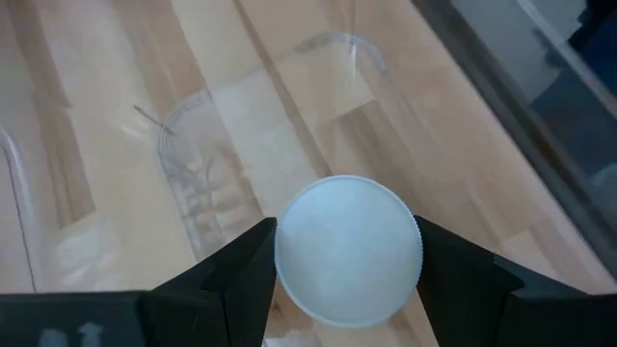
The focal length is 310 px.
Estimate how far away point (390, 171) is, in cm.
16.7
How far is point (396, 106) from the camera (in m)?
0.176
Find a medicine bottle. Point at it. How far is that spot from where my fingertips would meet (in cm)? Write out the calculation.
Where the fingertips would meet: pixel (340, 231), depth ≈ 11.0 cm
Medicine bottle: pixel (348, 245), depth ≈ 9.2 cm
Forward = object depth − fingertip depth = 9.2 − 11.0 = -1.8 cm
Right of the fingertips ≈ 0.1 cm
Down from the fingertips ≈ 0.1 cm
Distance = √(forward² + right² + down²) = √((-1.8)² + 0.1² + 0.1²) = 1.8 cm
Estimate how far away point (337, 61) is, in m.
0.187
